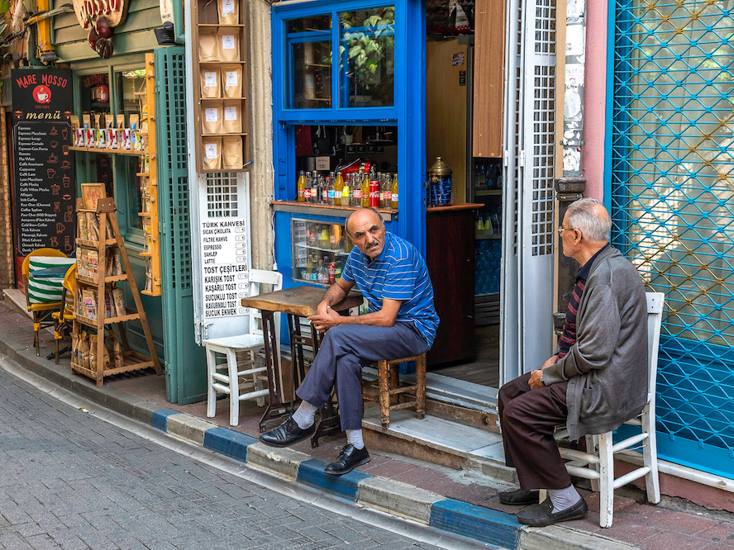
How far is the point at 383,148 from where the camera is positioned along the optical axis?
7.75 metres

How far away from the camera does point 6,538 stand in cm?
514

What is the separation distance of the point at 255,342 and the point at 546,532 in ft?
10.1

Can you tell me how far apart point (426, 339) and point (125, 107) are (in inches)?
195

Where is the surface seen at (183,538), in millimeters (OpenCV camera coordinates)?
(-1008, 1447, 5126)

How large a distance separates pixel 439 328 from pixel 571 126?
93.2 inches

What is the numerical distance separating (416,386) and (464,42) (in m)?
3.19

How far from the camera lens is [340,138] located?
7914mm

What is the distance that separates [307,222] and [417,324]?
189 cm

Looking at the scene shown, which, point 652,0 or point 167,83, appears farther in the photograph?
point 167,83

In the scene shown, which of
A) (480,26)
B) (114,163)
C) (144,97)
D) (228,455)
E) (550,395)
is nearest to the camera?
(550,395)

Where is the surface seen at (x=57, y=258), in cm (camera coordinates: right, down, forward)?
(-338, -18, 1020)

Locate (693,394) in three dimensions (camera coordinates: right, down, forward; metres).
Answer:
(1.75, 0.64, 5.01)

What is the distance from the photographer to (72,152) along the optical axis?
35.2 feet

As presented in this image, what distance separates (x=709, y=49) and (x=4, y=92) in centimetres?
1107

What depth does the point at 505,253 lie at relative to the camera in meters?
5.51

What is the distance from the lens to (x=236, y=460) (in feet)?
21.7

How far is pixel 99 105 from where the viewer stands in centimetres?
1026

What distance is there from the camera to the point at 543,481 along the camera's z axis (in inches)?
186

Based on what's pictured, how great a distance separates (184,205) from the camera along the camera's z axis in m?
7.61

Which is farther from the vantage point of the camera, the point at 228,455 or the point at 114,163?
the point at 114,163

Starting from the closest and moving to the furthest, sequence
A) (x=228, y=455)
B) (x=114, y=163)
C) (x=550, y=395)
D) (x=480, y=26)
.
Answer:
1. (x=550, y=395)
2. (x=480, y=26)
3. (x=228, y=455)
4. (x=114, y=163)

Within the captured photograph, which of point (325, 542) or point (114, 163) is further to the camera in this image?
point (114, 163)
